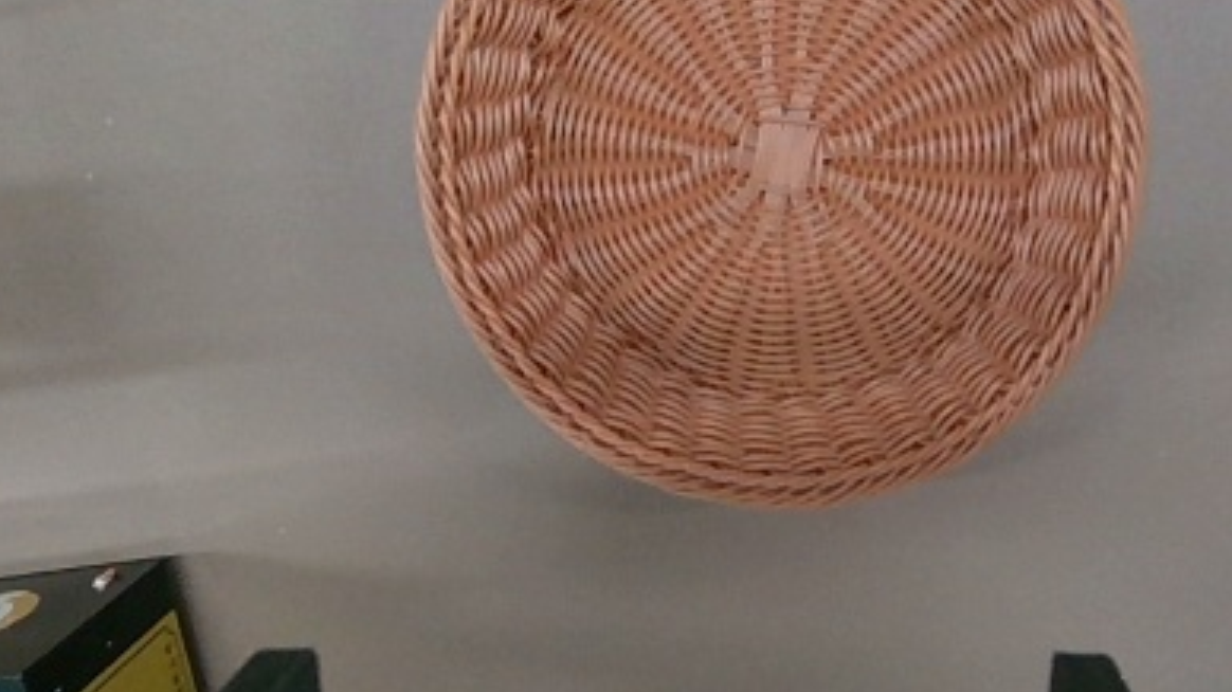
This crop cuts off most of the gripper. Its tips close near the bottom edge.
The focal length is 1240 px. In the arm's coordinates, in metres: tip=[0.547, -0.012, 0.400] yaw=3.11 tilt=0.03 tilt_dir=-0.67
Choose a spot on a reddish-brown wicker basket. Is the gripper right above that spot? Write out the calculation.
Reddish-brown wicker basket: at (782, 109)
Going straight down, the gripper lands at: (776, 267)
Error right in the image ~ 0.004 m
Error up in the image ~ 0.068 m
Image right, in the arm's axes = (cos(yaw), sin(yaw)) = (cos(3.11), sin(3.11)) = (-1.000, 0.032)
Image up, in the arm's axes = (-sin(yaw), cos(yaw)) = (-0.032, -1.000)
Move = error right * image right + error up * image up = 0.004 * (-1.000, 0.032) + 0.068 * (-0.032, -1.000) = (-0.006, -0.068) m
Goal = tip + move = (0.547, -0.012) + (-0.006, -0.068) = (0.541, -0.080) m
Length of the move = sqrt((-0.006)**2 + (-0.068)**2) = 0.068 m
Lined up (within 0.02 m)? 0.068 >= 0.02, so no
